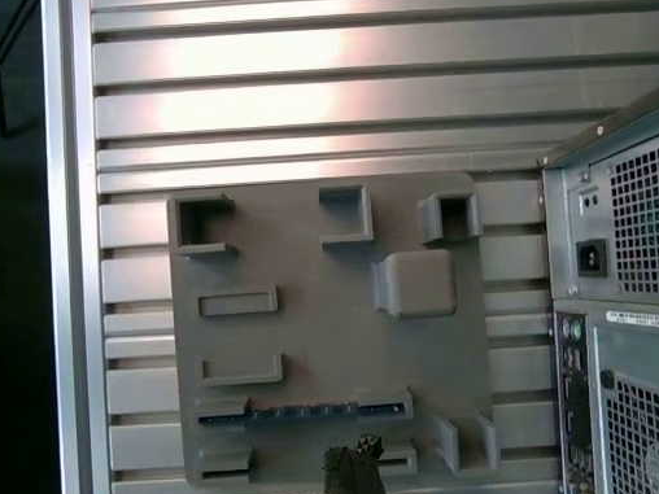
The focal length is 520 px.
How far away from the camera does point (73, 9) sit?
1.246 ft

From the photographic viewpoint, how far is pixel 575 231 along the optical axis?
35.0 cm

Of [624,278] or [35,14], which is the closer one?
[624,278]

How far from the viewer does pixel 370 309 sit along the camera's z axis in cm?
35.9

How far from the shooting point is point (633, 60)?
383mm

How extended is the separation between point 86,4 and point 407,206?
280 mm

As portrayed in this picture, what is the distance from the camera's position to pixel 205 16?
1.248 ft

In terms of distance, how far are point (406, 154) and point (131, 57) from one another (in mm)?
214

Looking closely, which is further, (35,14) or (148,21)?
(35,14)

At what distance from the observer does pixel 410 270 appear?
0.22m

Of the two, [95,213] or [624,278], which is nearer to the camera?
[624,278]

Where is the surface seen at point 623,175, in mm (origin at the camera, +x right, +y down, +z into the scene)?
(166, -40, 294)

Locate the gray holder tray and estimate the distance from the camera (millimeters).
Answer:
(292,262), 361 millimeters

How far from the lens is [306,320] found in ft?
1.17

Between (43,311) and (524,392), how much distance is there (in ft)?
3.73

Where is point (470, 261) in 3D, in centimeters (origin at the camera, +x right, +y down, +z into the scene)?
(9.9, 1.0, 36.5)

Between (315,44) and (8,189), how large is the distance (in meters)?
1.11

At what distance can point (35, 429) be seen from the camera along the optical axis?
1.14 m
